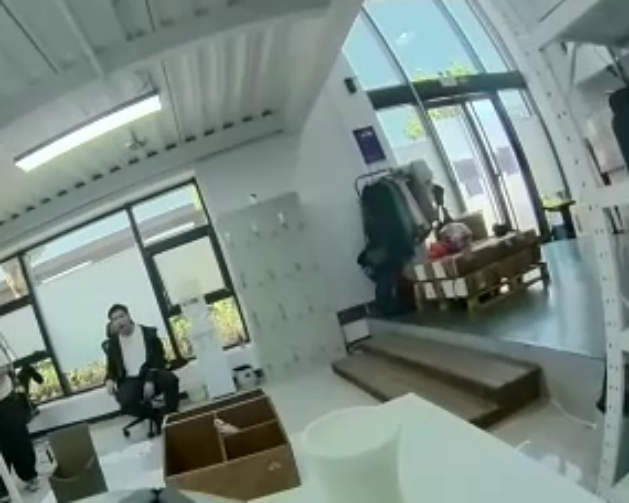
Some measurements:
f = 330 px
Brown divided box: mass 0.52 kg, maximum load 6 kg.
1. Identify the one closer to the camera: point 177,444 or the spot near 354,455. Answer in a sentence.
The spot near 354,455 is closer to the camera.
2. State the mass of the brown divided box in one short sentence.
The brown divided box has a mass of 0.52 kg.
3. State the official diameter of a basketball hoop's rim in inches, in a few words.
18 inches
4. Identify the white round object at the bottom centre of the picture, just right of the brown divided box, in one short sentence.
It is a white, cylinder-shaped object.
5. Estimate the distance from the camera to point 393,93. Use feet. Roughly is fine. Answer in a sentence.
That's 16 ft.
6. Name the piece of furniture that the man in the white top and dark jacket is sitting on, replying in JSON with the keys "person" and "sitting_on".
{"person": "man in white top and dark jacket", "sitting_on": "chair"}
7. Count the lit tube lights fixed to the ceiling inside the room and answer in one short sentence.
There is one lit tube light on the ceiling.
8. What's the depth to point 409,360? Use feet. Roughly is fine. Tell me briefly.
Somewhere near 8 ft.
